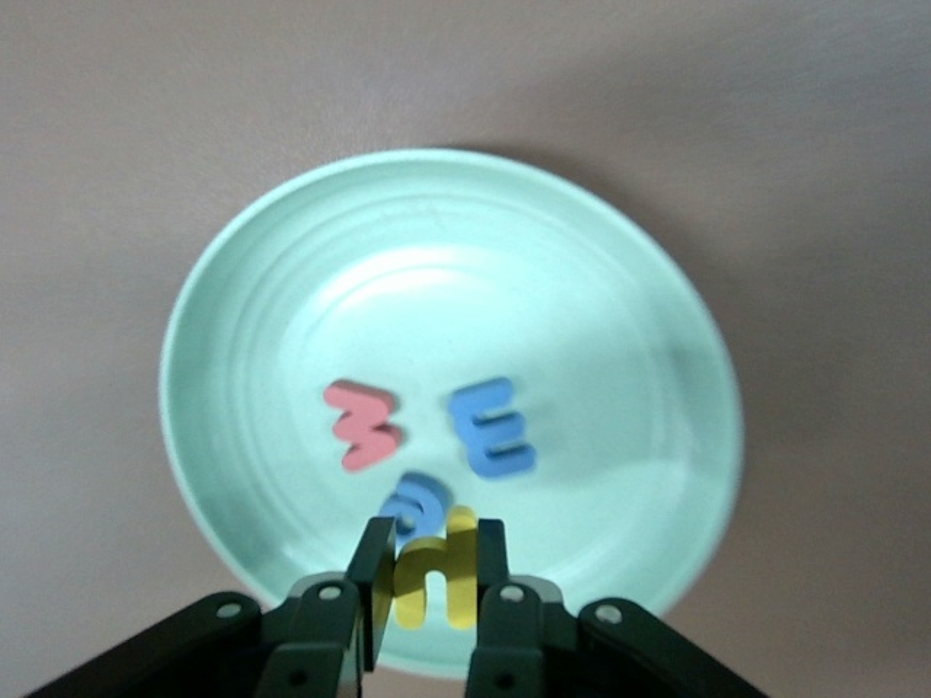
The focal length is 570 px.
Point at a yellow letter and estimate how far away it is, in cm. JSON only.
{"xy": [451, 556], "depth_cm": 14.4}
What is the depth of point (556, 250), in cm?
18.1
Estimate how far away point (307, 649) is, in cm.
9.2
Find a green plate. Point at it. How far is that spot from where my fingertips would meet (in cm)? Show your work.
Where the fingertips would meet: pixel (434, 568), depth ≈ 16.4 cm
Green plate: pixel (418, 275), depth ≈ 19.6 cm
Ahead = object depth - fingertip depth = 19.6 - 16.4 = 3.2 cm
Right of the fingertips ≈ -0.8 cm
Down from the fingertips ≈ -9.0 cm
Straight-line distance = √(ahead² + right² + down²) = √(3.2² + (-0.8)² + (-9.0)²) = 9.6 cm
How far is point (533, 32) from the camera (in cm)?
17.2
